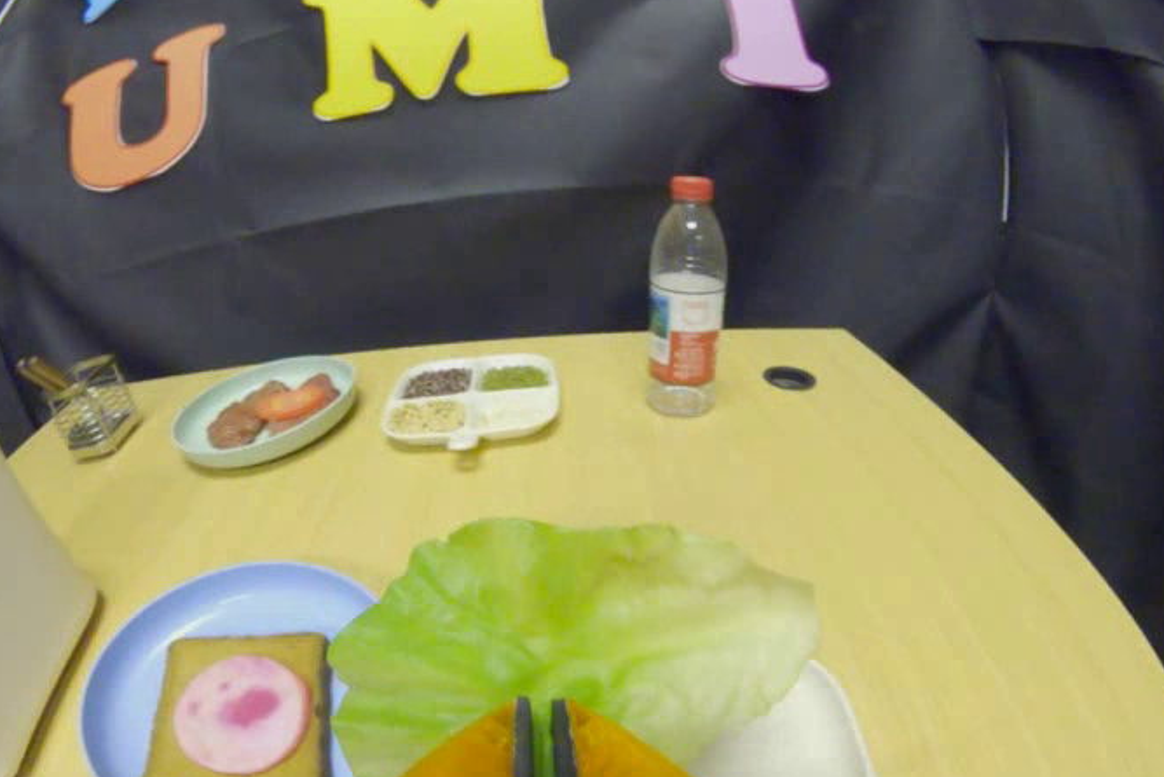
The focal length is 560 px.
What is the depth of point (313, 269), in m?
0.711
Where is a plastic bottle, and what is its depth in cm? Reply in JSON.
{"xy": [691, 243], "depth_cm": 40.6}
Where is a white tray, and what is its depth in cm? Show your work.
Pixel: (505, 412)
Endpoints: (385, 407), (559, 397)
Size in pixels = √((559 - 385)² + (407 - 397)²) = 174 px
Actual size ≈ 16.6 cm
Depth = focal length × actual size / size in pixels = 560 × 16.6 / 174 = 53.4 cm
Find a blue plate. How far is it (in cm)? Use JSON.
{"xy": [248, 596], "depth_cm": 30.5}
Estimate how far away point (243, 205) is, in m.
0.636
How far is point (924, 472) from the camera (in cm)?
40.2
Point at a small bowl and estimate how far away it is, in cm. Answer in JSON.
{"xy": [304, 365], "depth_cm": 59.0}
